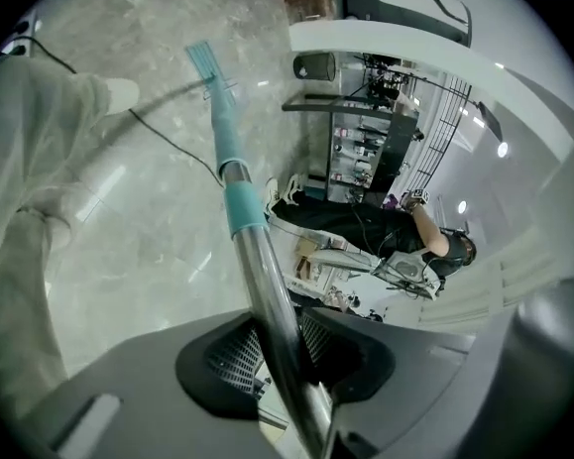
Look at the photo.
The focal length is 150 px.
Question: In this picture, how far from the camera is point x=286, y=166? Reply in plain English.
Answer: I'd say 125 centimeters.

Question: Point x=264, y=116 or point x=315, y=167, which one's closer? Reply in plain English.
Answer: Should be point x=264, y=116.

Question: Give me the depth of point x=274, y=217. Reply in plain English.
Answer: Somewhere near 139 centimeters.

